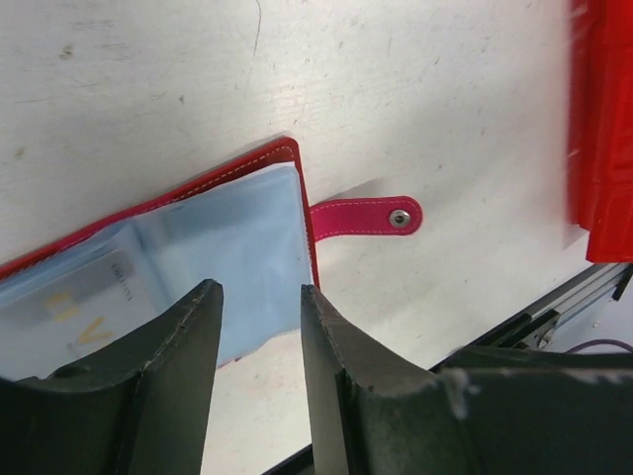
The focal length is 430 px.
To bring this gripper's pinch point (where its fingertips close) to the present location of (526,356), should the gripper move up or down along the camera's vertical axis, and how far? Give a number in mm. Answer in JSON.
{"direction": "down", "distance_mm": 25}

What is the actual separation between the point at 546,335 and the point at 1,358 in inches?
22.55

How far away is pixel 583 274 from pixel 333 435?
0.59 metres

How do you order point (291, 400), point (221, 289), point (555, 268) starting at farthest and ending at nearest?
1. point (555, 268)
2. point (291, 400)
3. point (221, 289)

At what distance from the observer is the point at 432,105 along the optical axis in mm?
232

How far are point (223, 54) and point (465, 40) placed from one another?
0.14 metres

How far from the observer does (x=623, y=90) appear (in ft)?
0.92

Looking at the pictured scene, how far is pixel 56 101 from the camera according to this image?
12.2 cm

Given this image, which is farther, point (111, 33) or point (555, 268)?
point (555, 268)

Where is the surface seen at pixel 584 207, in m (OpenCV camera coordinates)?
(0.239, -0.027, 0.409)

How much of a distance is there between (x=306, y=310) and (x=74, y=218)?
0.289ft

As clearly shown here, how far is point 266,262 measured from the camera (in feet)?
0.62

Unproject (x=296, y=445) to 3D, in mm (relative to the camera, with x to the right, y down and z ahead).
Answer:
(-16, 155, 316)

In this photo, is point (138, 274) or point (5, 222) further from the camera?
point (138, 274)

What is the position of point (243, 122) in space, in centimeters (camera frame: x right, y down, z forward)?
(-2.9, -4.5, 16.6)

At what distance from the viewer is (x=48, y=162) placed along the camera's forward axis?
12.8 centimetres

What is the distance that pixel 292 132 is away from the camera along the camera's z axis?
0.18 meters

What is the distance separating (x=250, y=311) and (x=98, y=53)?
122 mm

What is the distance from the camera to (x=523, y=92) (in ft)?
0.92

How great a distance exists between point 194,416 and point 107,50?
0.11 meters

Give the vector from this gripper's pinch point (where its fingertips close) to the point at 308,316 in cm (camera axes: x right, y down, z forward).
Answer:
(1.8, 0.2, -3.3)

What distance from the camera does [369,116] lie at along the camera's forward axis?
8.15 inches

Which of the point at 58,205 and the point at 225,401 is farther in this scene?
the point at 225,401

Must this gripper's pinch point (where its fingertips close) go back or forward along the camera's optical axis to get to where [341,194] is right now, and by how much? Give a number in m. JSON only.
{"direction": "forward", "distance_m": 0.072}

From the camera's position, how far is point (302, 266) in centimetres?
20.1

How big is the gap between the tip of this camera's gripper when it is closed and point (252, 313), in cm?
5.6

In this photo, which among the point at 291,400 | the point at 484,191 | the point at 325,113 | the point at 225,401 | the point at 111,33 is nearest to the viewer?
the point at 111,33
